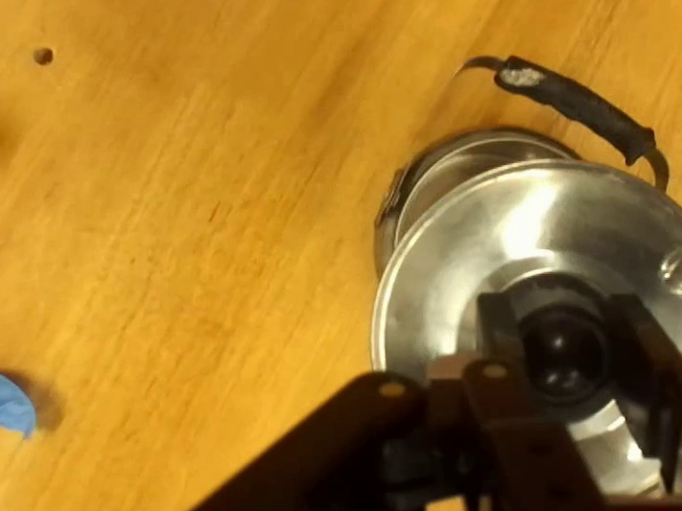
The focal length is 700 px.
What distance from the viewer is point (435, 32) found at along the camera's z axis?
14.20 inches

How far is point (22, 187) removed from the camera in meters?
0.376

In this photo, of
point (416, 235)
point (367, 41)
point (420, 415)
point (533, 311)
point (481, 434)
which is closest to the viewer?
point (481, 434)

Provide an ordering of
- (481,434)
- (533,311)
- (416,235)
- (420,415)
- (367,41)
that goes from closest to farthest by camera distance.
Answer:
(481,434)
(420,415)
(533,311)
(416,235)
(367,41)

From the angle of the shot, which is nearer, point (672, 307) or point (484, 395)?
point (484, 395)

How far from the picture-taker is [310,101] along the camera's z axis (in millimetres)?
366

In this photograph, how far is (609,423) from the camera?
6.73 inches

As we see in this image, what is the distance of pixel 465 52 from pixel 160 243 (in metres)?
0.185

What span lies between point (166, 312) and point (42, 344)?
0.208 ft

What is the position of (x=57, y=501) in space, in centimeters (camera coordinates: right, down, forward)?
(-14.5, 12.8, 38.7)

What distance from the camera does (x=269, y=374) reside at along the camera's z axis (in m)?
0.378

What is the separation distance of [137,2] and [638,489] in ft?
1.053

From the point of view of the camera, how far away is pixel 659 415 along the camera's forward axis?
130 millimetres

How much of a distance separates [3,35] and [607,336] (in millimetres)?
334

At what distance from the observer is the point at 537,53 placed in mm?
359

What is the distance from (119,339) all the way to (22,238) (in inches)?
2.71

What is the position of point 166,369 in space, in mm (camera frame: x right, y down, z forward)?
(-89, 59, 380)

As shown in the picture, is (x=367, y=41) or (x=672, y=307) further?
(x=367, y=41)

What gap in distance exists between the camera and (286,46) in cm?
36.5

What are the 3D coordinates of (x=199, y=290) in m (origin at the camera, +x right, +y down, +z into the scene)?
(-0.072, 0.018, 0.376)

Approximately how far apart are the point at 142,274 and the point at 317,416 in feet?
0.921

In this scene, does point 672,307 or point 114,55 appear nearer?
point 672,307

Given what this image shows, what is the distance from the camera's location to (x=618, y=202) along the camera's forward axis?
17.1 centimetres
